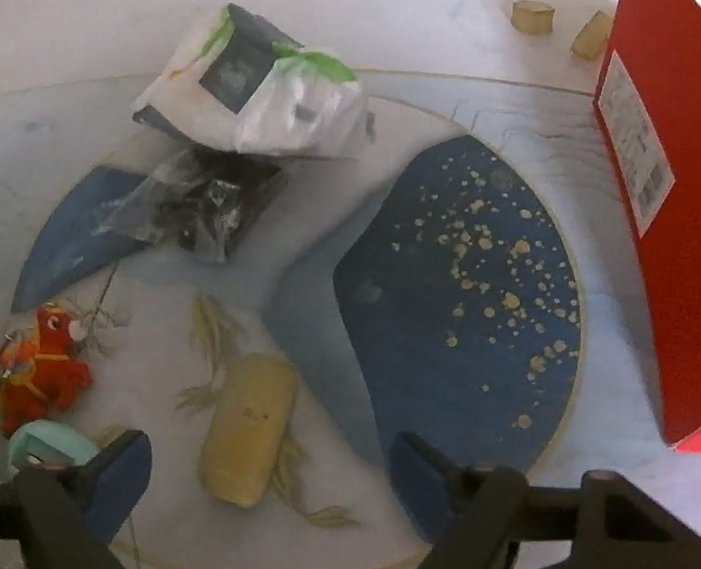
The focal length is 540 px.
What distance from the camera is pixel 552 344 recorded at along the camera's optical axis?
0.201 meters

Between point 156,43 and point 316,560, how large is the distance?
1.092ft

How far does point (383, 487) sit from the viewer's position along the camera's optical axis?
0.169 m

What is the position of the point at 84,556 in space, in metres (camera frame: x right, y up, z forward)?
(-0.033, -0.035, 0.057)

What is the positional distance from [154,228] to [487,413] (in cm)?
14.6

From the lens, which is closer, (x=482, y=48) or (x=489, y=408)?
(x=489, y=408)

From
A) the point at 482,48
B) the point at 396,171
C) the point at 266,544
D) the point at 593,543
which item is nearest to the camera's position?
the point at 593,543

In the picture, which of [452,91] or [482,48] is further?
[482,48]

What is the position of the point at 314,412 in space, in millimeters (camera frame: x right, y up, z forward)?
(-12, -44, 184)

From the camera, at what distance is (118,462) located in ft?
0.322

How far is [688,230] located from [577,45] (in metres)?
0.204

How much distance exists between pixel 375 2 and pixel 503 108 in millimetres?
143

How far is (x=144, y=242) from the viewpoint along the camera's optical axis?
0.228 metres

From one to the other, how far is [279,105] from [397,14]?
0.678 ft

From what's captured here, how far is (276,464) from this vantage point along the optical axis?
17.3 cm

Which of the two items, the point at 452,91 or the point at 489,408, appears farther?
the point at 452,91

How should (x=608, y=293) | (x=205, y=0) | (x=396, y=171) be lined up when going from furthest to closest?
1. (x=205, y=0)
2. (x=396, y=171)
3. (x=608, y=293)

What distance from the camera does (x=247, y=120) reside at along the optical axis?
0.639ft

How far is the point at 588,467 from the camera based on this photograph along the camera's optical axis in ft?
0.566

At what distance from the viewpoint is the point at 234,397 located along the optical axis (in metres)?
0.172

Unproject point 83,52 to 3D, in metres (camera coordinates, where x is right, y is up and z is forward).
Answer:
(-0.186, 0.172, 0.332)

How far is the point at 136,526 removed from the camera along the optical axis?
0.158 meters

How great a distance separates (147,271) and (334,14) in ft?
0.772
